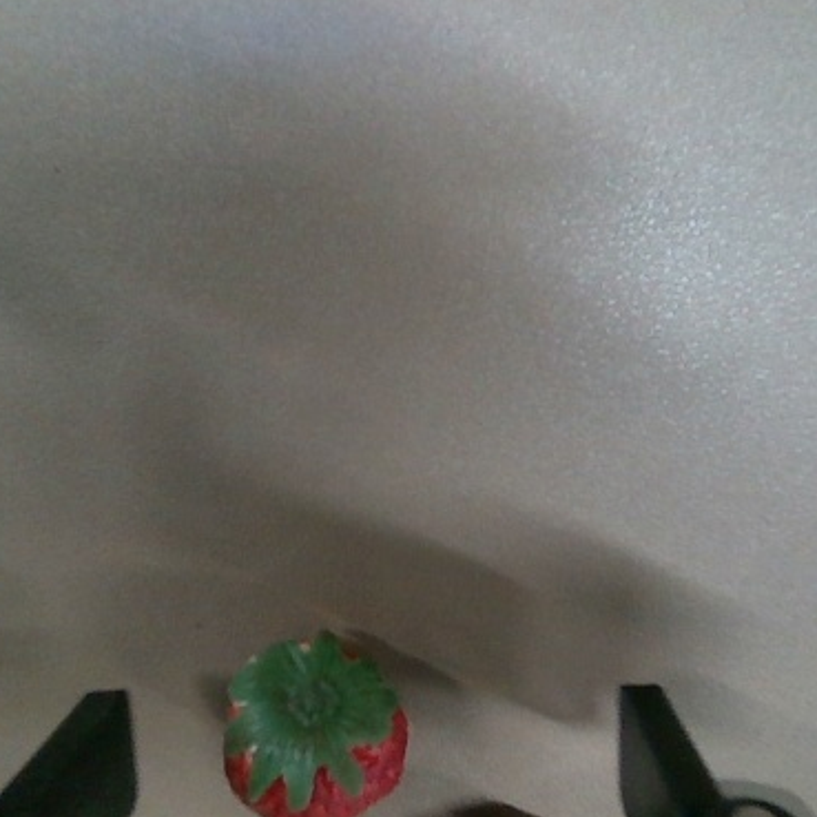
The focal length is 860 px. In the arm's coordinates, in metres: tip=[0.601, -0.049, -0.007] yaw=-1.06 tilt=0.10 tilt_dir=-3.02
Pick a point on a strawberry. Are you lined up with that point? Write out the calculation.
Strawberry: pixel (319, 727)
Going straight down, the gripper lands at: (378, 720)
Offset right in the picture ≈ -0.008 m
Offset up in the picture ≈ 0.011 m
Picture right, in the arm's axes = (cos(yaw), sin(yaw)) = (cos(-1.06), sin(-1.06)) = (0.489, -0.872)
Picture up, in the arm's axes = (-sin(yaw), cos(yaw)) = (0.872, 0.489)
Move = offset right × picture right + offset up × picture up = -0.008 × (0.489, -0.872) + 0.011 × (0.872, 0.489) = (0.006, 0.012) m
Goal = tip + move = (0.601, -0.049) + (0.006, 0.012) = (0.607, -0.037) m
Distance to move = √(0.006² + 0.012²) = 0.013 m
Lined up (within 0.02 m)? 0.013 < 0.02, so yes
